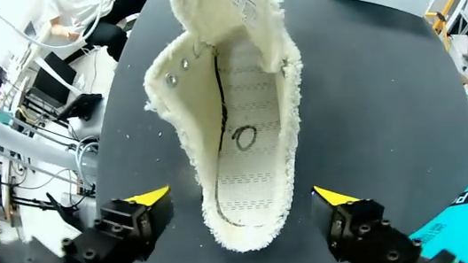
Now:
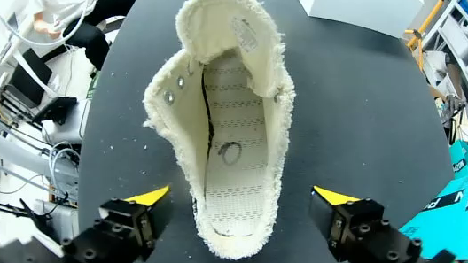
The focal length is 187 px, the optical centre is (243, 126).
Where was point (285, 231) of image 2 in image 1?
[303, 222]
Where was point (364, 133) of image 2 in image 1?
[390, 116]
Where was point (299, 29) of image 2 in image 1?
[315, 9]
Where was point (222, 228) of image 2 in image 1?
[233, 218]
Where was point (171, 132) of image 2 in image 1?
[173, 114]
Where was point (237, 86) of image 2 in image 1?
[251, 68]
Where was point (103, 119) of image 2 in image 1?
[120, 109]
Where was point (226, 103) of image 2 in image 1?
[240, 86]
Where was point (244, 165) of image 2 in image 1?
[258, 150]
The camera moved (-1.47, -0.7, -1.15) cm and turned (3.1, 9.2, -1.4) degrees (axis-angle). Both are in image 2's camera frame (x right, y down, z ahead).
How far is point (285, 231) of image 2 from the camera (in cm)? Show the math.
In image 1: (303, 222)
Lens distortion: too large to triangulate
Estimated depth ≈ 16.6 cm
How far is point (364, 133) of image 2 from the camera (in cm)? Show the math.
In image 1: (390, 116)
Lens distortion: too large to triangulate
Estimated depth ≈ 21.4 cm
